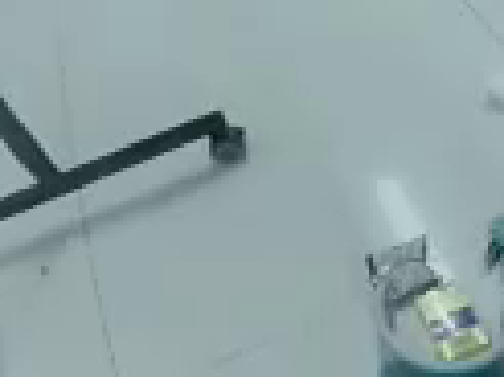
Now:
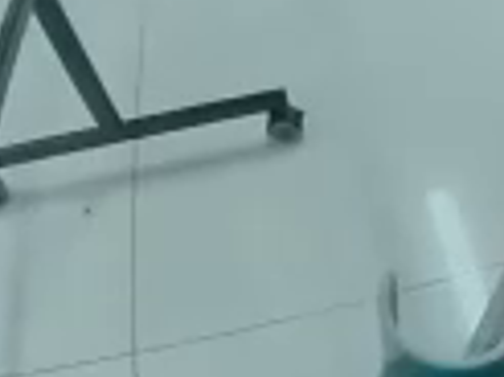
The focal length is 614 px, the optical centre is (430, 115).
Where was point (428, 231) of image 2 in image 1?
[382, 224]
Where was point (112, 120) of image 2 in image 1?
[51, 173]
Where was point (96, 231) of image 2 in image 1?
[57, 289]
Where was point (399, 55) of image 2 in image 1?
[327, 55]
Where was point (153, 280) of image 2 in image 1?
[125, 327]
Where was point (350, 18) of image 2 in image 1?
[271, 26]
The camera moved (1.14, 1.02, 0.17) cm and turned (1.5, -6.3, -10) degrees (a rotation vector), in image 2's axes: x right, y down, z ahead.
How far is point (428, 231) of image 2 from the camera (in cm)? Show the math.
Match in image 1: (382, 224)
Lens distortion: small
Corrected for the turn = (382, 224) rotated by (-1.5, 6.3, 10) degrees = (430, 236)
Parallax in y = 236 - 231 = 5 px, too small to triangulate
Estimated depth ≈ 89.3 cm
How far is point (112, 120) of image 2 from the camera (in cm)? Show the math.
Match in image 1: (51, 173)
Lens distortion: too large to triangulate
Estimated depth ≈ 88.8 cm
